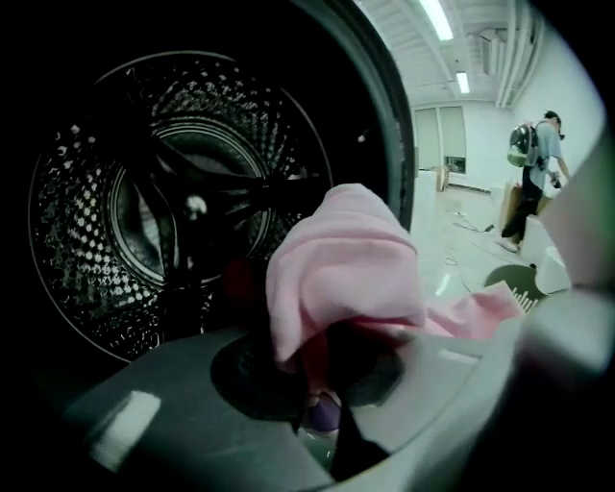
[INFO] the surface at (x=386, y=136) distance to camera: 115 mm.
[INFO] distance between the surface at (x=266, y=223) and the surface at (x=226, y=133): 327 mm.
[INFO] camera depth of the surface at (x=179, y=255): 350 mm.
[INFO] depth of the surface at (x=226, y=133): 333 mm.
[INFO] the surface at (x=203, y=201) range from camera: 386 mm.
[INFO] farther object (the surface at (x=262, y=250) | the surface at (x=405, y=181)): The surface at (x=262, y=250).
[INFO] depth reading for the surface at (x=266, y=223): 520 mm.
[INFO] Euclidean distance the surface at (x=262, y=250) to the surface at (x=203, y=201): 265 mm.
